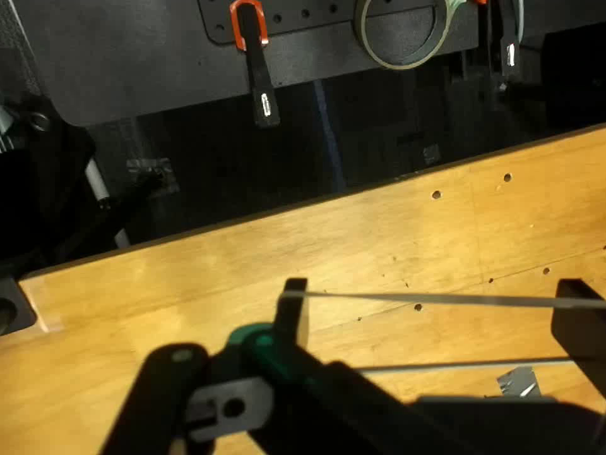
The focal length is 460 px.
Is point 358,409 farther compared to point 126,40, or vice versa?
point 126,40

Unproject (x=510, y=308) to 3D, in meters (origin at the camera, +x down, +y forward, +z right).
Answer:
(0.101, 0.555, 0.259)

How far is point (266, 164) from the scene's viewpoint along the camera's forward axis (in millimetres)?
1523

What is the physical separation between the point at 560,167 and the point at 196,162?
46.76 inches

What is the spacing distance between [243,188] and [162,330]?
1.060m

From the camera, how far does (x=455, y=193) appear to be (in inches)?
19.40

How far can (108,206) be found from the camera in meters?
1.348

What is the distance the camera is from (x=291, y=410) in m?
0.097

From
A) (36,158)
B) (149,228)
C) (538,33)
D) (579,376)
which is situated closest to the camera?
(538,33)

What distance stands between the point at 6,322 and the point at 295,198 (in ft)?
3.768

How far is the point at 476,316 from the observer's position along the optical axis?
1.816 ft

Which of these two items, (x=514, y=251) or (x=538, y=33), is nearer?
(x=538, y=33)

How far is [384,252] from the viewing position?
1.662 ft

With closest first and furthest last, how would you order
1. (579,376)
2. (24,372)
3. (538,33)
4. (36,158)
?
1. (538,33)
2. (24,372)
3. (579,376)
4. (36,158)

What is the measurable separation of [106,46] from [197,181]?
110.2 cm

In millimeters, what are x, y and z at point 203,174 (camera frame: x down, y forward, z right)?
(-168, 1515, -314)

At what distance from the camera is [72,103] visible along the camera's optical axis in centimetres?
44.4

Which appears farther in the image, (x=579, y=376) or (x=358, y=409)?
(x=579, y=376)

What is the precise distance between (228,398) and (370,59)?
1.322ft

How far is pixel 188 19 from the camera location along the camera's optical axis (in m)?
0.426

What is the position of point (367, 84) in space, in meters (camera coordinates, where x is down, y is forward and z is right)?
(-0.457, 1.468, 0.206)

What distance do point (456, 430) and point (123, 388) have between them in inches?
20.34

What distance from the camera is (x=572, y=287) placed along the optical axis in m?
0.142
